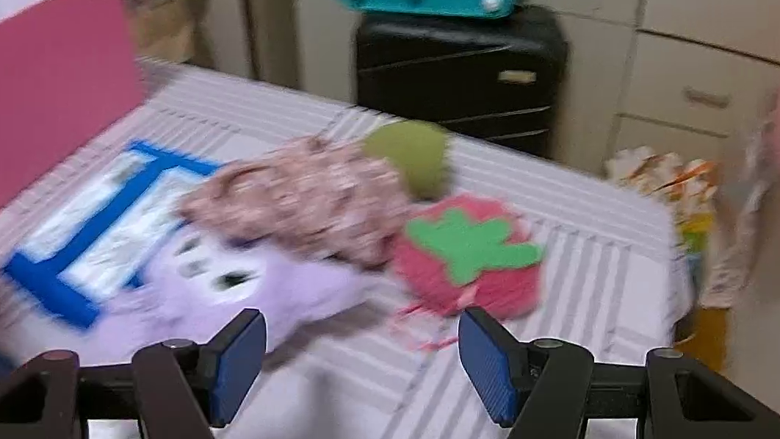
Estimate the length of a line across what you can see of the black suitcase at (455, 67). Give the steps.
True size ~ 34.8 cm
Opposite edges: (353, 50), (563, 85)
Size in pixels = sqrt((563 - 353)**2 + (85 - 50)**2) = 213 px
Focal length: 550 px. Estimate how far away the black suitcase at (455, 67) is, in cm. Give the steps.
Distance = focal length * true size / size in pixels = 550 * 34.8 / 213 = 89.9 cm
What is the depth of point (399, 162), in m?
0.283
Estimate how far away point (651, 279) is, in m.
0.249
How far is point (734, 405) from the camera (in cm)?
6.4
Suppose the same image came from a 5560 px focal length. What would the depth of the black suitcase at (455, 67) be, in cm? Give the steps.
Distance = focal length * true size / size in pixels = 5560 * 34.8 / 213 = 908.4 cm
